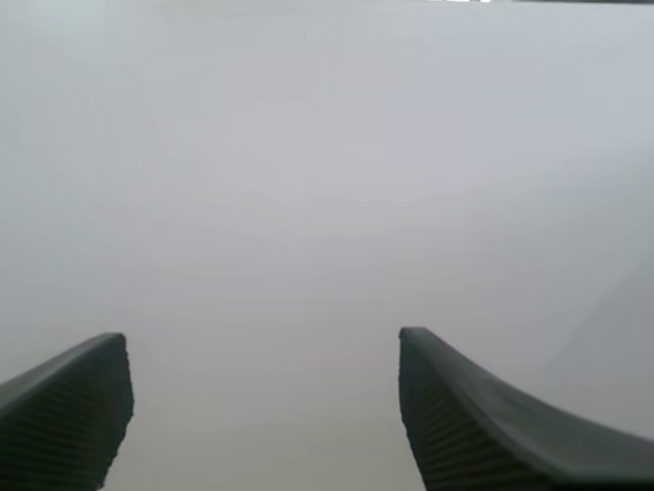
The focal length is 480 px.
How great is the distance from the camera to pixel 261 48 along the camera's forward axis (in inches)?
21.36

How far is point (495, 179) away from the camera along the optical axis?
0.57m

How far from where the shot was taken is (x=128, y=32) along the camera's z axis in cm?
52.6

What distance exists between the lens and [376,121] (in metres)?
0.56

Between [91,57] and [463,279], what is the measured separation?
0.49 meters

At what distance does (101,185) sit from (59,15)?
205 mm

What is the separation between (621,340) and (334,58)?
475 mm

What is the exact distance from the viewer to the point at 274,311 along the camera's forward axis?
51.9cm

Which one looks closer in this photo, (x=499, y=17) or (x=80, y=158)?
(x=80, y=158)

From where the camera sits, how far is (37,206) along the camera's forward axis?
50.1 centimetres

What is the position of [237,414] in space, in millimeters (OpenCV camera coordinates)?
(-95, 177, 502)

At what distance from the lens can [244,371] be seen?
1.668 ft

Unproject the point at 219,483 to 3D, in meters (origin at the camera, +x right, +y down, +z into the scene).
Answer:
(-0.111, 0.245, 0.492)

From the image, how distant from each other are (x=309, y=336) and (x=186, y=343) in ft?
0.43

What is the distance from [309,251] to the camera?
0.53 metres

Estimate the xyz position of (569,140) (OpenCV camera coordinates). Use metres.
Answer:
(0.296, -0.128, 0.587)

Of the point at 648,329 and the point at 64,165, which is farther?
the point at 648,329

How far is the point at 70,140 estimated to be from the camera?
51.0 cm

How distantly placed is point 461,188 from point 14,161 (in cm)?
49.8

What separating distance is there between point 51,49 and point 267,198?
11.62 inches

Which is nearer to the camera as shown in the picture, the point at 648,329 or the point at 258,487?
the point at 258,487
